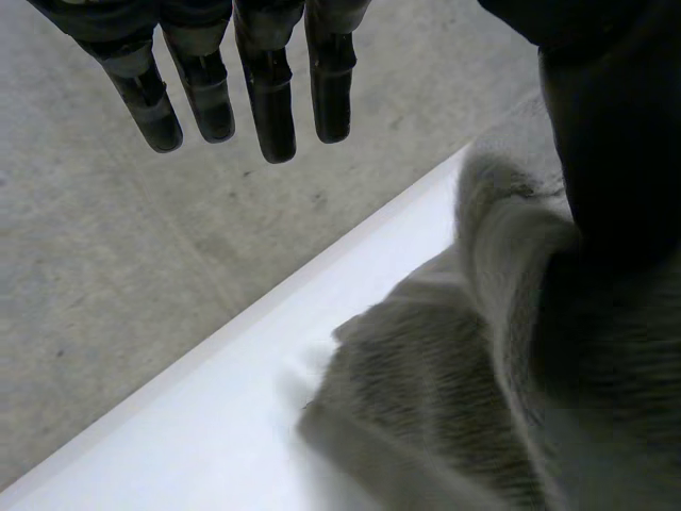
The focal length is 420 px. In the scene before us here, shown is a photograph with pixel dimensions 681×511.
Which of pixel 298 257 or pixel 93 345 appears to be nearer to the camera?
pixel 93 345

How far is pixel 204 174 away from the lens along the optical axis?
633 millimetres

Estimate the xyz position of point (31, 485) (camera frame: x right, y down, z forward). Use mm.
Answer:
(-361, 264, 483)

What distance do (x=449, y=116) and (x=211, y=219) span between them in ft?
1.714

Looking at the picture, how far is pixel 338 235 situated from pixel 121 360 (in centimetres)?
37.4

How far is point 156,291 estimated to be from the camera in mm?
587

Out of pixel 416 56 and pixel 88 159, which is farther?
pixel 416 56

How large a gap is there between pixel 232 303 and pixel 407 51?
0.590m

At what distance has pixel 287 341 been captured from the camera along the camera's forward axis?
0.470 meters

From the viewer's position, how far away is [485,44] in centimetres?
90.9

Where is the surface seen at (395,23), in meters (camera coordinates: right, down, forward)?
(0.105, -0.461, 0.814)

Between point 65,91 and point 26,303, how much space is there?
0.292 m

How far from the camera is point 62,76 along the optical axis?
1.863ft

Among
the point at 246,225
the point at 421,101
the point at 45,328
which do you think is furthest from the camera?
the point at 421,101

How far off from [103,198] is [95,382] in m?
0.248

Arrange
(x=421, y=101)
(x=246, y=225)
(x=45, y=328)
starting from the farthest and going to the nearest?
1. (x=421, y=101)
2. (x=246, y=225)
3. (x=45, y=328)

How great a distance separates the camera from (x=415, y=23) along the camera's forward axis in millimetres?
834

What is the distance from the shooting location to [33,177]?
21.30 inches

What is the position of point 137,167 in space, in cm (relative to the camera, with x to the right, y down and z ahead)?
(-29.2, -13.1, 59.5)

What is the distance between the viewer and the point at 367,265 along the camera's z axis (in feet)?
1.819

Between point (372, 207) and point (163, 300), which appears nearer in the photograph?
point (163, 300)

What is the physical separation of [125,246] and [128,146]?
0.145 metres

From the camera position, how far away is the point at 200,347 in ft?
1.959
